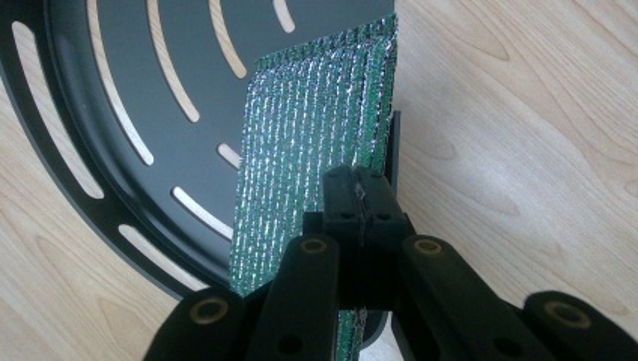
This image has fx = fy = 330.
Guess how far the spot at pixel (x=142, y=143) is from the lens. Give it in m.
Roughly 0.207 meters from the viewpoint.

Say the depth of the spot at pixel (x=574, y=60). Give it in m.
I'd say 0.189 meters.

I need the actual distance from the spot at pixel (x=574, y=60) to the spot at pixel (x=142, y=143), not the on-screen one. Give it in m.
They're about 0.265 meters apart.

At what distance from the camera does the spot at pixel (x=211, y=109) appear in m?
0.204 meters.

